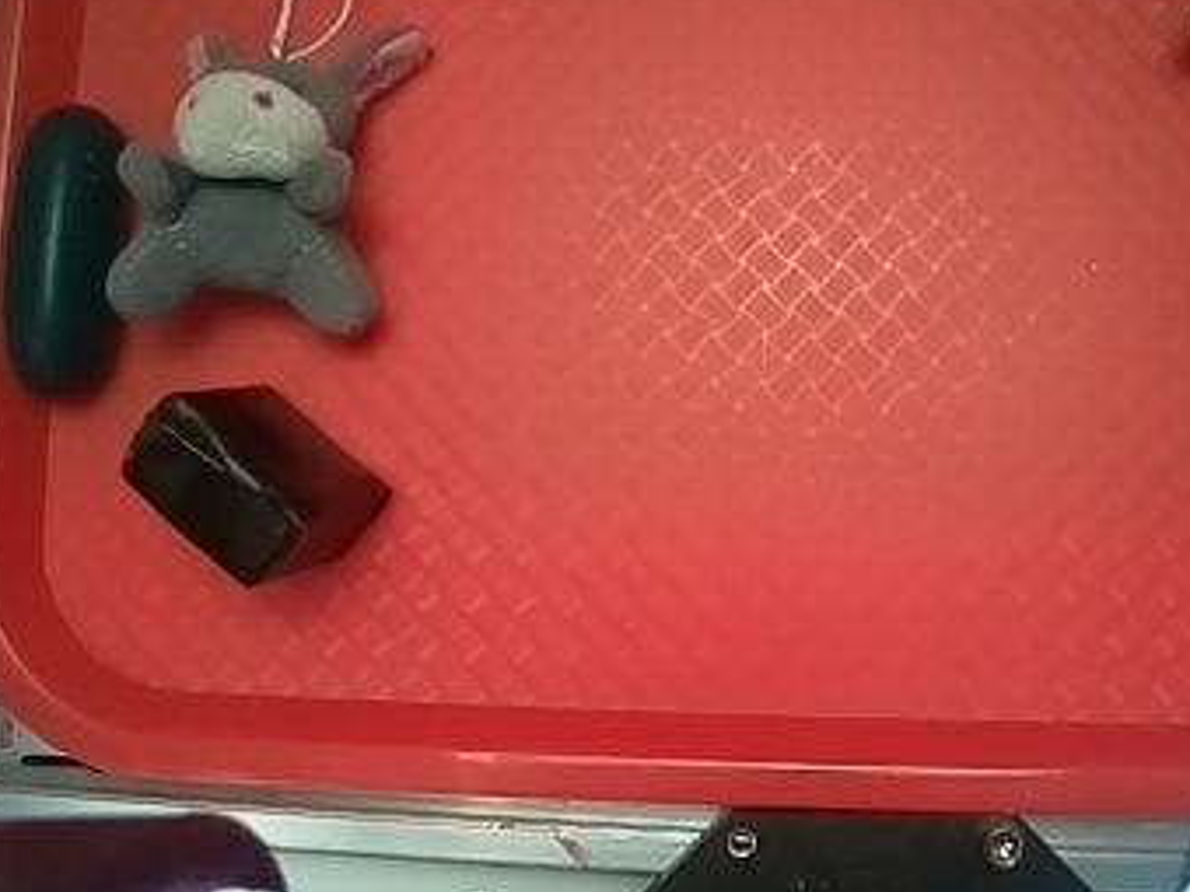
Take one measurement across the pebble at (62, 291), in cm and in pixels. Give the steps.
Physical size ≈ 7.0 cm
Edge pixels: (53, 397), (79, 111)
Size in pixels = √((79 − 53)² + (397 − 111)²) = 287 px
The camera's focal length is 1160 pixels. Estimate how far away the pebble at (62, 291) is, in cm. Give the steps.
Distance from the camera = focal length × physical size ÷ size in pixels = 1160 × 7.0 ÷ 287 = 28.3 cm
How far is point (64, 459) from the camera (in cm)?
28.6
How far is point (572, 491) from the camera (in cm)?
27.8
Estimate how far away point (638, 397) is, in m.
0.279
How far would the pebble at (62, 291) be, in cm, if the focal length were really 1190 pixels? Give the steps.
Distance from the camera = focal length × physical size ÷ size in pixels = 1190 × 7.0 ÷ 287 = 29.0 cm
